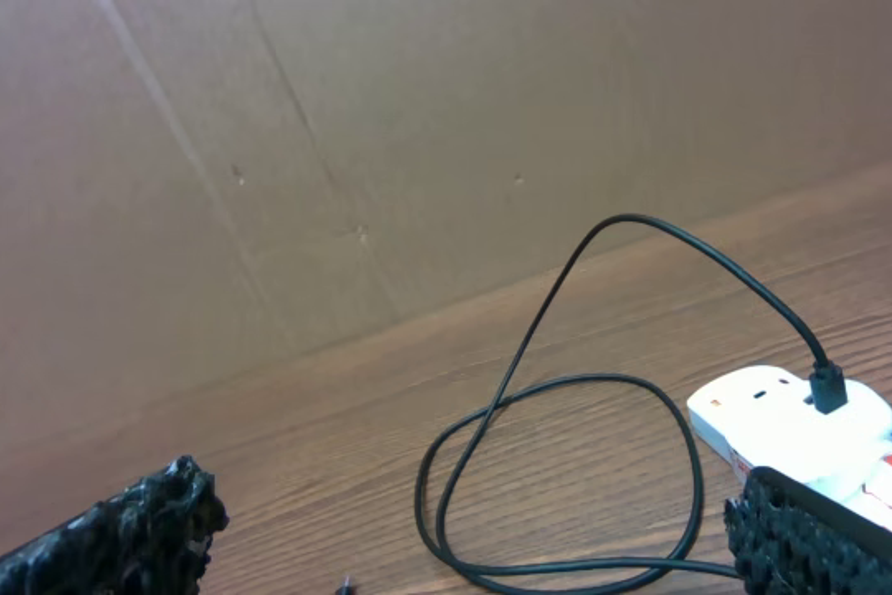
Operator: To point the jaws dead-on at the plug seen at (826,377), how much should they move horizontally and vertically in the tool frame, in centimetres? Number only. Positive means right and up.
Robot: [15.4, -6.2]
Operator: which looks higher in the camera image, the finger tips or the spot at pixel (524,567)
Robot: the finger tips
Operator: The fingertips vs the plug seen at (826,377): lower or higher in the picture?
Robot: lower
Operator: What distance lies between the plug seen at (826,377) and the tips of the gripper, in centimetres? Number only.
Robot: 21.2
